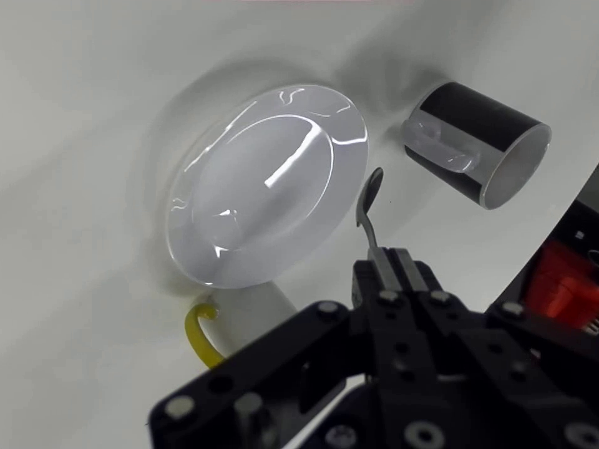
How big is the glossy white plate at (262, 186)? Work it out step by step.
True span ≈ 18.7 cm
Opposite edges: (169, 255), (362, 116)
Span in the image = √((362 − 169)² + (255 − 116)²) = 238 px
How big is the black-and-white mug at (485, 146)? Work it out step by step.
True span ≈ 13.2 cm
Opposite edges: (419, 101), (530, 177)
Span in the image = √((530 − 419)² + (177 − 101)²) = 135 px
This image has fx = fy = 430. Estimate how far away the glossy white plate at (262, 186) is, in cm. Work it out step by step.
Depth = focal length × true span / span in the image = 430 × 18.7 / 238 = 33.8 cm
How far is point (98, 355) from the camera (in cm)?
35.4
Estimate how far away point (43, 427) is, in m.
0.36
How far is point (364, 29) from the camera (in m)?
0.32
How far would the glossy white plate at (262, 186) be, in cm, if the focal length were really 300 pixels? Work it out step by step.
Depth = focal length × true span / span in the image = 300 × 18.7 / 238 = 23.6 cm
